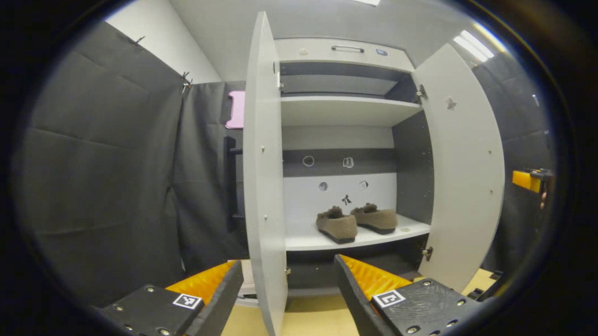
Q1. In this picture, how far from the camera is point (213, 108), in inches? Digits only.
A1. 44

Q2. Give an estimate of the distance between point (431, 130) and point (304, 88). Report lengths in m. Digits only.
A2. 0.57

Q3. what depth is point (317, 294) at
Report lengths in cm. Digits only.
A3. 43

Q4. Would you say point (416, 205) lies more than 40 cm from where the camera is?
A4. Yes.

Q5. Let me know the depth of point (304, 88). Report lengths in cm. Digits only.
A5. 73

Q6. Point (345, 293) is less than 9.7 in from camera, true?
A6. Yes.

